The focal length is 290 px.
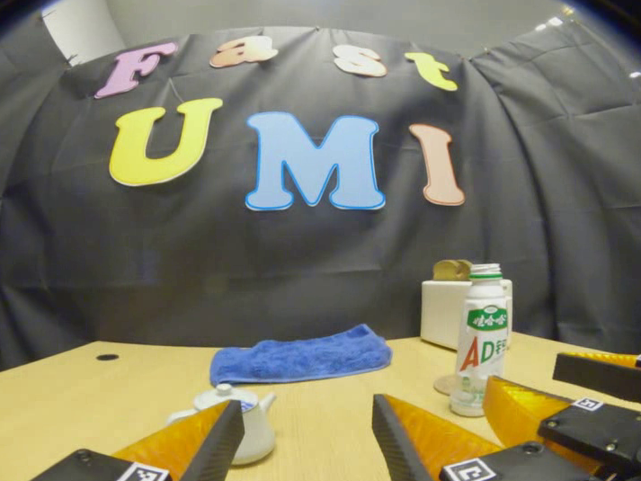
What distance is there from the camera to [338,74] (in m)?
0.836

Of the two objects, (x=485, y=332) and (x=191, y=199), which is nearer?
(x=485, y=332)

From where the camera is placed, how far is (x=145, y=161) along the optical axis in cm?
68.2

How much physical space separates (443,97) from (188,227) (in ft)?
3.321

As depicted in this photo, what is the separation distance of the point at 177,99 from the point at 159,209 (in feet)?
1.401

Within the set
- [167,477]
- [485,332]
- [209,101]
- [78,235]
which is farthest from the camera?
[209,101]

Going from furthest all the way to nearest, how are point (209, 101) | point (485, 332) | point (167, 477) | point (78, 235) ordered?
1. point (209, 101)
2. point (78, 235)
3. point (485, 332)
4. point (167, 477)

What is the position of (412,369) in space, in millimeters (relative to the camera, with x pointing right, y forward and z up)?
(177, 474, -269)

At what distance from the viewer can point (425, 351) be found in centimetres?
59.5

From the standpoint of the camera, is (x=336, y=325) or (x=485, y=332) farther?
(x=336, y=325)

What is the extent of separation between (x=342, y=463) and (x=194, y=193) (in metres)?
0.732

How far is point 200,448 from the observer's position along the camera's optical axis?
2.89 inches

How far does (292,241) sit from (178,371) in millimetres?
443

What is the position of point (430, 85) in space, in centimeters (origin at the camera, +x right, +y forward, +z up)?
(41.9, 89.5, 68.8)

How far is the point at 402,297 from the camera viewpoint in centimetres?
75.1

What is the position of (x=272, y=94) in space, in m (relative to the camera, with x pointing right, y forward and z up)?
(-0.138, 0.786, 0.521)

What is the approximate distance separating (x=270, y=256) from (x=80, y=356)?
23.40 inches

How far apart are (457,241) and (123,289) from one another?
969 millimetres

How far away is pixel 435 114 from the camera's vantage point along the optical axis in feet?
2.850

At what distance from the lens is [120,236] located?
0.657 m

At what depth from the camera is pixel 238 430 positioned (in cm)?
11.2

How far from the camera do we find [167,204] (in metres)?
0.693

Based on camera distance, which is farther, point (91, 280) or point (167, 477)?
point (91, 280)
